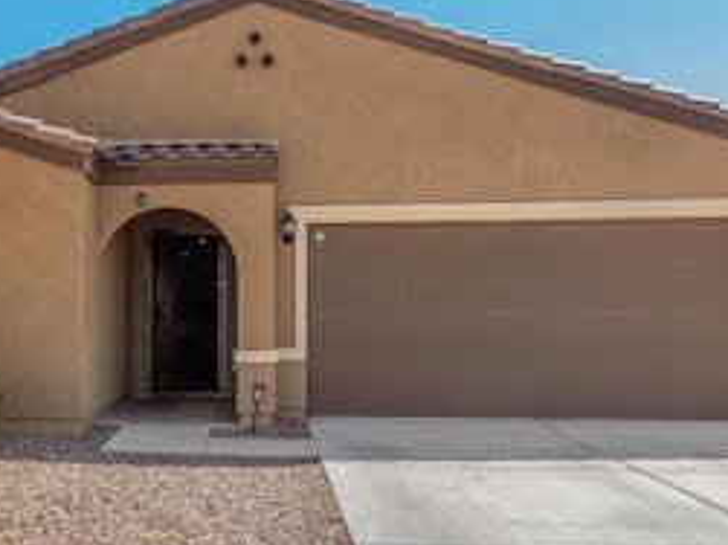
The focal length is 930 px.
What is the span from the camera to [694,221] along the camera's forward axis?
41.4 ft

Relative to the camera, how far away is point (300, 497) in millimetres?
7612

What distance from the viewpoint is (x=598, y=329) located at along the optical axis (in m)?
12.5

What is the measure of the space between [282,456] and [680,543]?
12.2 ft

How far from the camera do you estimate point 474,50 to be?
1219cm

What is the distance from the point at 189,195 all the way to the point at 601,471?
17.2 ft

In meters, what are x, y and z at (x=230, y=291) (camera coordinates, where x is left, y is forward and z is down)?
(1.98, 13.68, 0.28)

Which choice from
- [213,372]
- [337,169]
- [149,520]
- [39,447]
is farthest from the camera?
[213,372]

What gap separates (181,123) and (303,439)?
4534 millimetres

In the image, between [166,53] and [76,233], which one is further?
[166,53]

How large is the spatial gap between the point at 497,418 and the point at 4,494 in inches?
268

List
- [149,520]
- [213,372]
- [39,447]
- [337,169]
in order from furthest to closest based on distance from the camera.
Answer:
[213,372], [337,169], [39,447], [149,520]

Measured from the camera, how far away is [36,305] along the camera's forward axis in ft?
31.8

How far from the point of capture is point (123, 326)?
12.7 metres

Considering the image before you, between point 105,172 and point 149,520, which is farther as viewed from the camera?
point 105,172

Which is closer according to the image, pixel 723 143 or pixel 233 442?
pixel 233 442

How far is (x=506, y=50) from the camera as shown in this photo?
40.1 feet

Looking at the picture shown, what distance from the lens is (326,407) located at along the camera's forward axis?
11.9 m

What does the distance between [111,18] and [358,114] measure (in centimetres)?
352

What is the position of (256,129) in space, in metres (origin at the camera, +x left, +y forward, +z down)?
(1.40, 12.00, -1.84)

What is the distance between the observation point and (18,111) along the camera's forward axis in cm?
1193

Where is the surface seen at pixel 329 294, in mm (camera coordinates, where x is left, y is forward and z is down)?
(486, 11947, 275)

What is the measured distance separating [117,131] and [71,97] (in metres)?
0.82
